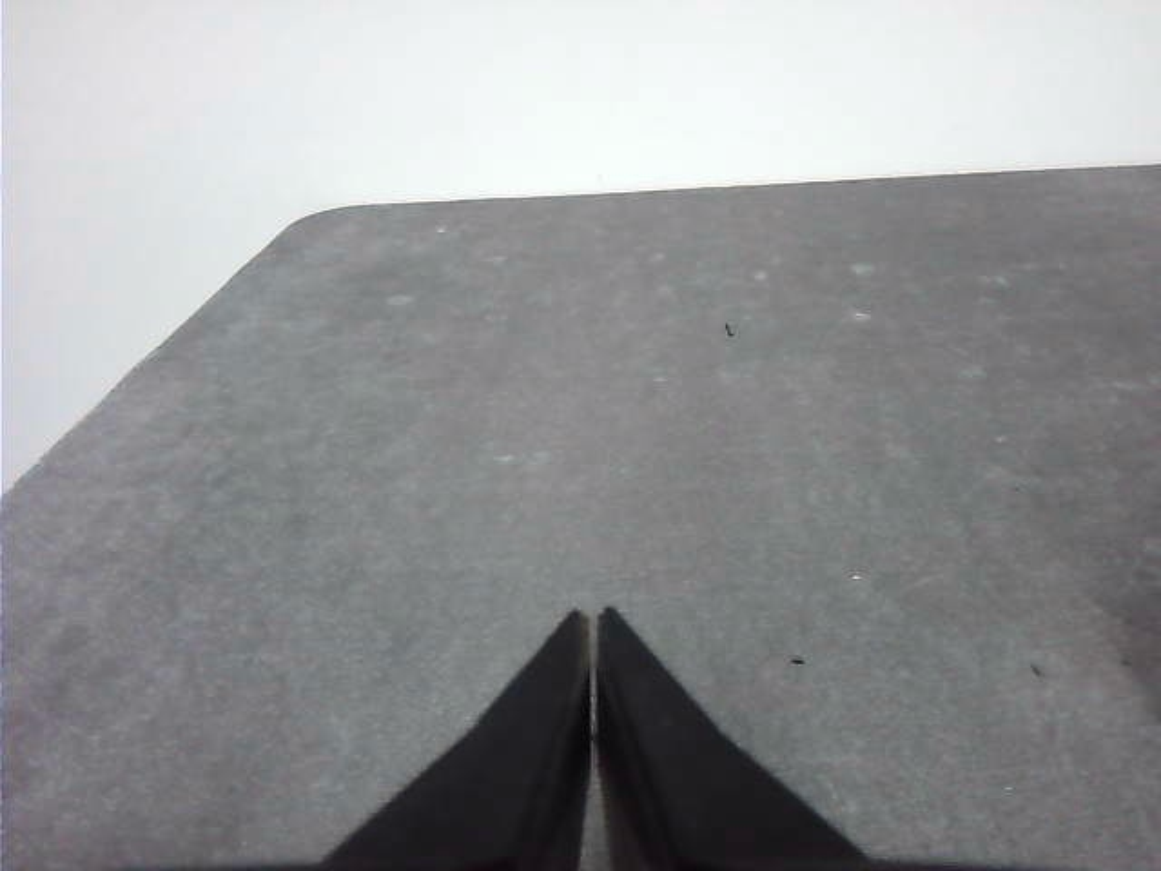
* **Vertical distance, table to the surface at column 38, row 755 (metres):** 0.000
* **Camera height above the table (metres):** 0.212
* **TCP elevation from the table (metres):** 0.121
